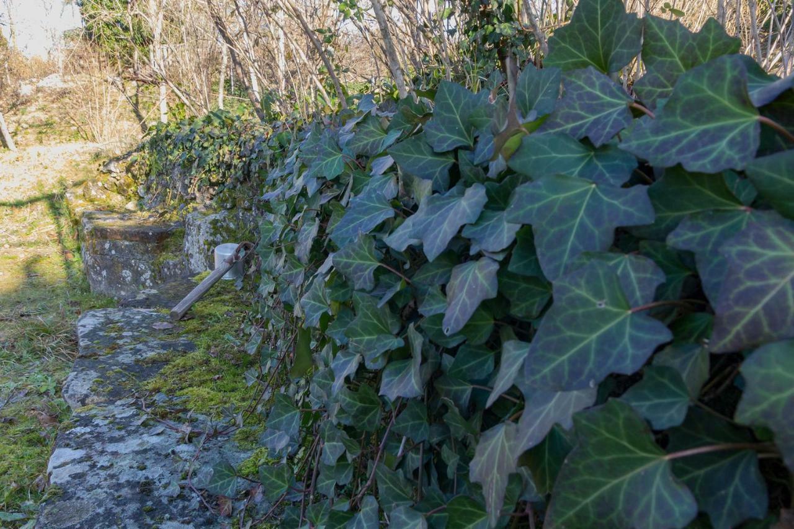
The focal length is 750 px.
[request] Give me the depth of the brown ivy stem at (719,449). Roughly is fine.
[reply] 33 cm
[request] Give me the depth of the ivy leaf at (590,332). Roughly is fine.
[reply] 35 cm
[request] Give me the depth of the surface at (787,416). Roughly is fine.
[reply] 29 cm
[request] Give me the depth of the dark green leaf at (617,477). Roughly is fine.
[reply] 33 cm
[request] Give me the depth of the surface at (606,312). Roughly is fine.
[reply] 35 cm
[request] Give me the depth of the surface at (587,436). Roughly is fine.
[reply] 34 cm
